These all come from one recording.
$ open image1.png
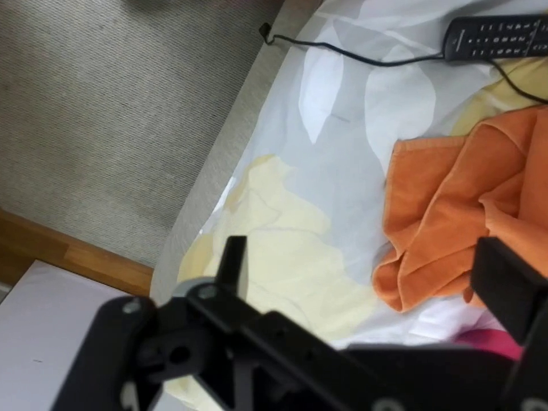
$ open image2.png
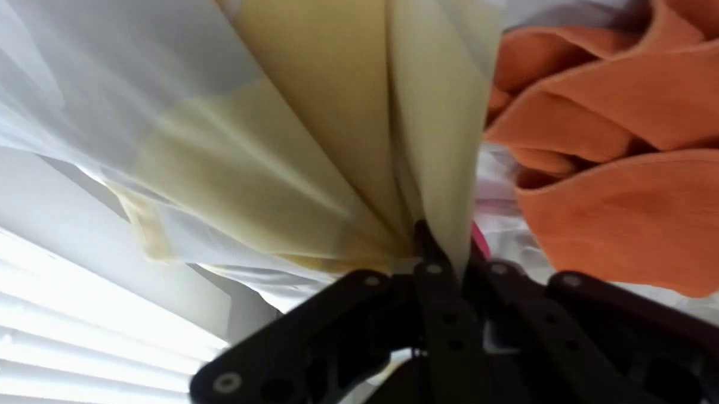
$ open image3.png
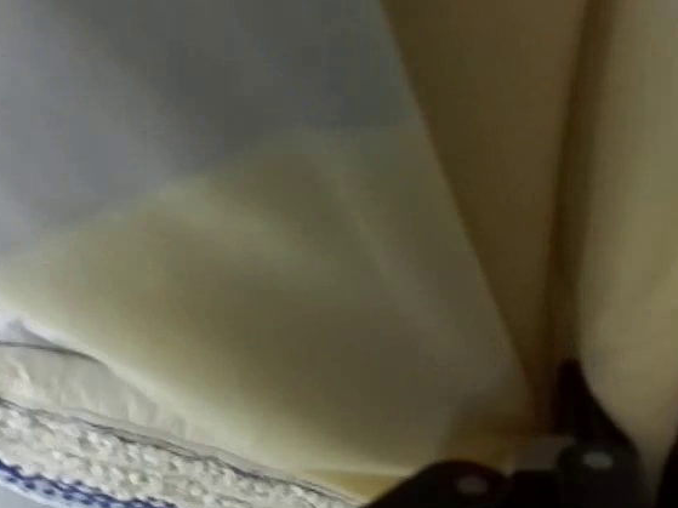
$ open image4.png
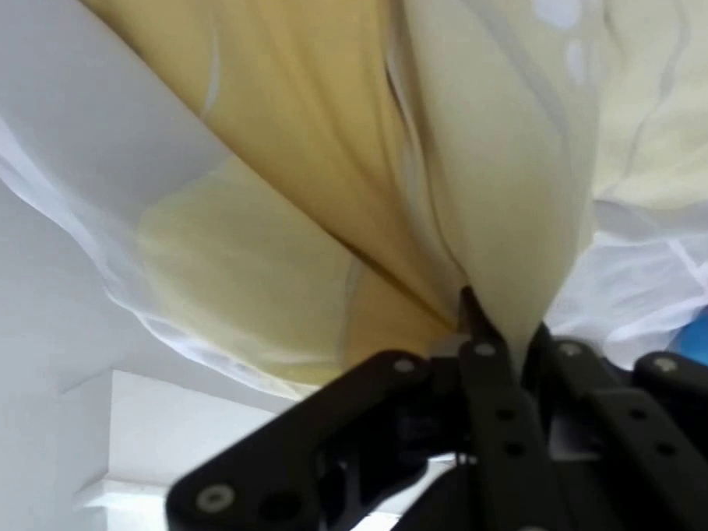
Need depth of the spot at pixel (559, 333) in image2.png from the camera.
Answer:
9cm.
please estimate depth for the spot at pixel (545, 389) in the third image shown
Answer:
The depth is 16cm.
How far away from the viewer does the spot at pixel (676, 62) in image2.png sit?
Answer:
It's roughly 25cm from the lens.
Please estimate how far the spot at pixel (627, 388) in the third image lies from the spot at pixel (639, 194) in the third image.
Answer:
I get 3cm.
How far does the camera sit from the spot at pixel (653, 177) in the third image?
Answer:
13cm or so.
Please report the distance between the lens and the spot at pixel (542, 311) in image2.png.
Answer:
It's about 10cm away.
